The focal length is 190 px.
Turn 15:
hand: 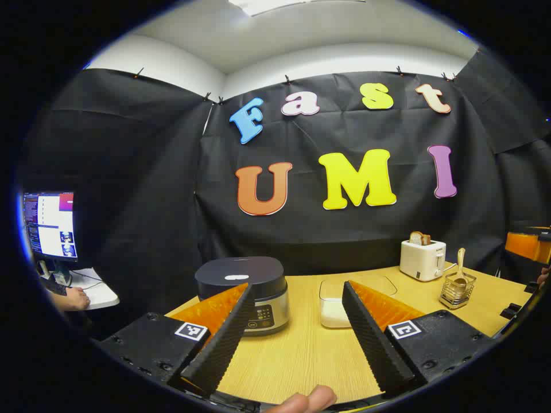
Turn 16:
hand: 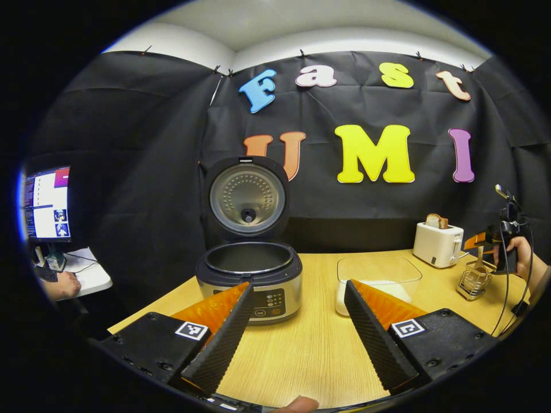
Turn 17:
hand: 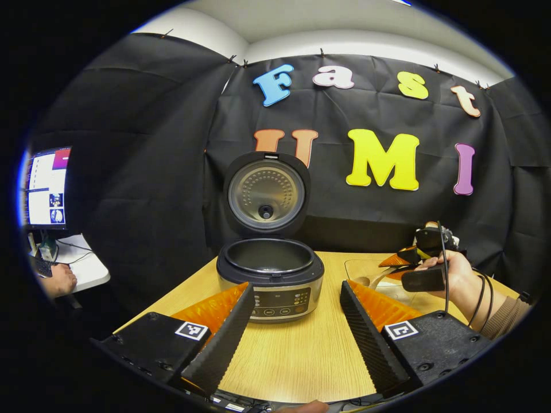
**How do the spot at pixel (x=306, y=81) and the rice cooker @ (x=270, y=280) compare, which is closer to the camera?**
the rice cooker @ (x=270, y=280)

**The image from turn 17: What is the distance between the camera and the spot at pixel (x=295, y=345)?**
~9 inches

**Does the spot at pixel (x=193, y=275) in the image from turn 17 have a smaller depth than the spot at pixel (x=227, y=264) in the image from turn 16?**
no

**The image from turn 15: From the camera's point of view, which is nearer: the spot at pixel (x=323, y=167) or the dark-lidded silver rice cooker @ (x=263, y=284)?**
the dark-lidded silver rice cooker @ (x=263, y=284)

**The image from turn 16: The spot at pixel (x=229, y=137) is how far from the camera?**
~35 inches

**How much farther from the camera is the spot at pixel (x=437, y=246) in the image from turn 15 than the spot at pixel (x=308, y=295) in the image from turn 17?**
6 inches

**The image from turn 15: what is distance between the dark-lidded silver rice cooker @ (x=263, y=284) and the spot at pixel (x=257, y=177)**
~27 inches

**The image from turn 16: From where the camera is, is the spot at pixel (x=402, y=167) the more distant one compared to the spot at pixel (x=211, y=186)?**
yes

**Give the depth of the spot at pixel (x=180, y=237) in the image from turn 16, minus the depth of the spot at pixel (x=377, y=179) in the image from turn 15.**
7 inches

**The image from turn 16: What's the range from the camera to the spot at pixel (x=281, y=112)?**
~32 inches

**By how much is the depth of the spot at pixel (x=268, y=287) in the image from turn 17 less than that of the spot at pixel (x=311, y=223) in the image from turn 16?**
19 inches

